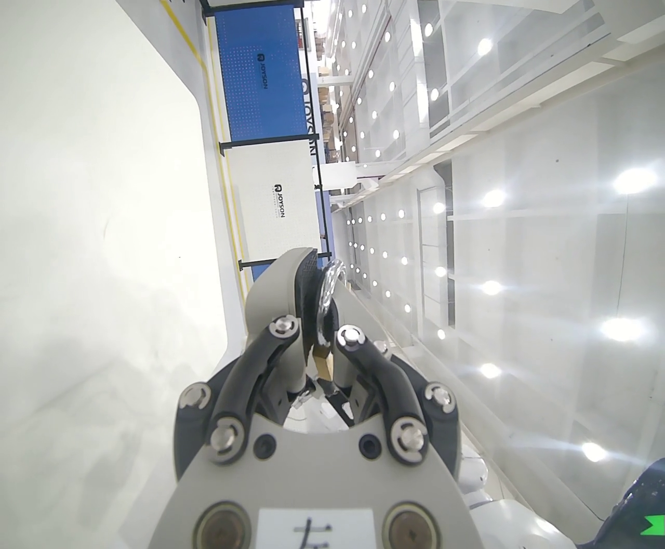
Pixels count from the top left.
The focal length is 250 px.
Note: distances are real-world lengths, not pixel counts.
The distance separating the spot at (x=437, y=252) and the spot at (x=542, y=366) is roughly 3.87 meters.
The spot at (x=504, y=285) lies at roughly 5.76 meters from the camera.
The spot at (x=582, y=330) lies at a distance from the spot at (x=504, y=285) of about 1.71 meters.
